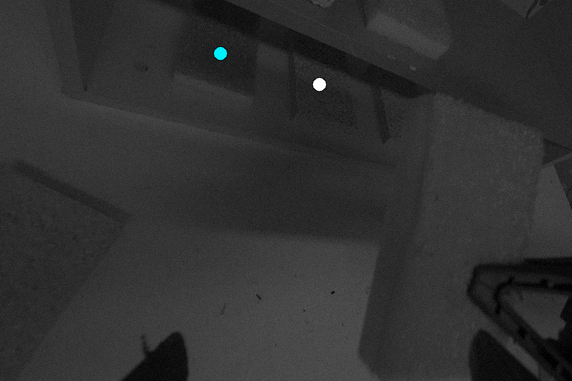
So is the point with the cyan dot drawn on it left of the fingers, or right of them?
left
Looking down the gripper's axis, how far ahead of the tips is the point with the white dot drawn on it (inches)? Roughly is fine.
11
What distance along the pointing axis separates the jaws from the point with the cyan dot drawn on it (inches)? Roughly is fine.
9
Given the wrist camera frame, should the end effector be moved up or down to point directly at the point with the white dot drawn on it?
up
